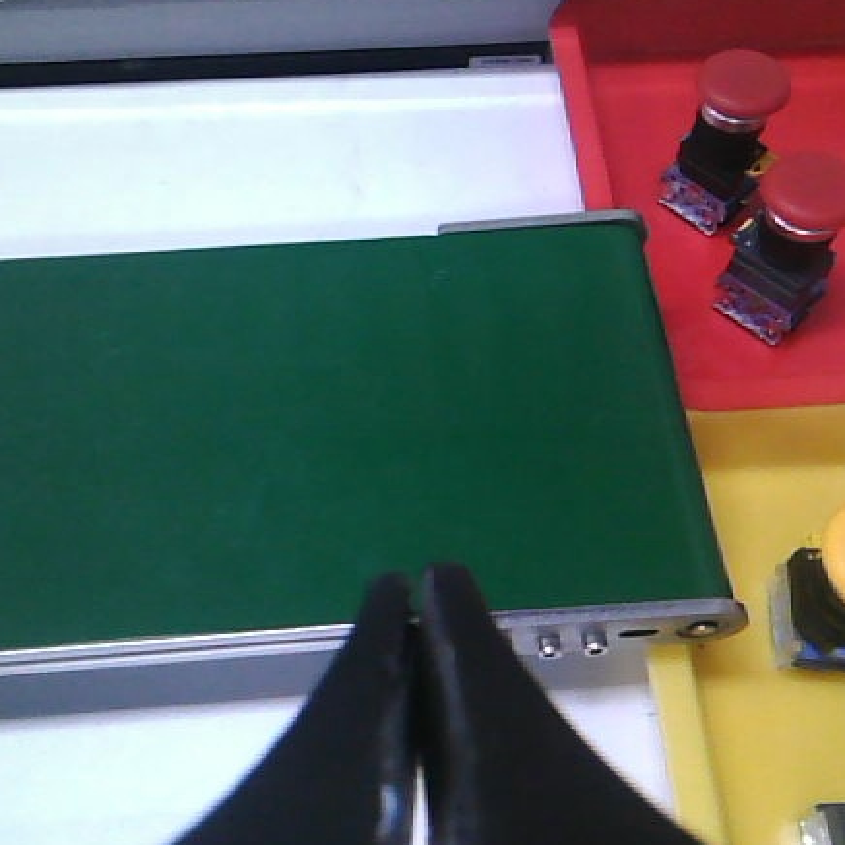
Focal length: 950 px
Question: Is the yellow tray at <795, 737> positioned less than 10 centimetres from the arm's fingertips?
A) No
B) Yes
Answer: A

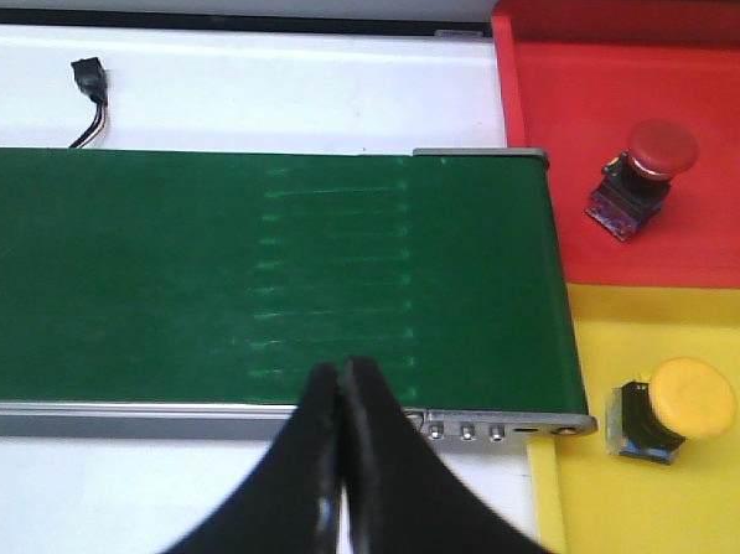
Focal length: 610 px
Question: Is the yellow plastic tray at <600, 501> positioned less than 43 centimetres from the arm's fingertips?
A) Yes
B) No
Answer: A

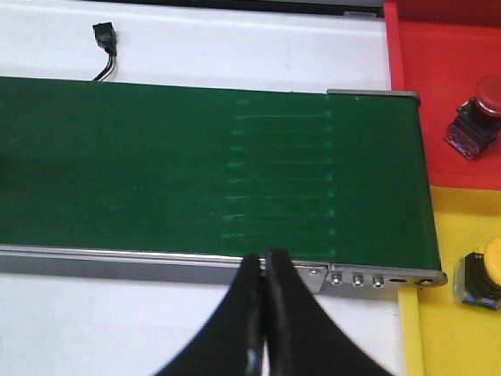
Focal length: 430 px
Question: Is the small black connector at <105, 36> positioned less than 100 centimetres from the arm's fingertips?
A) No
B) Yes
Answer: B

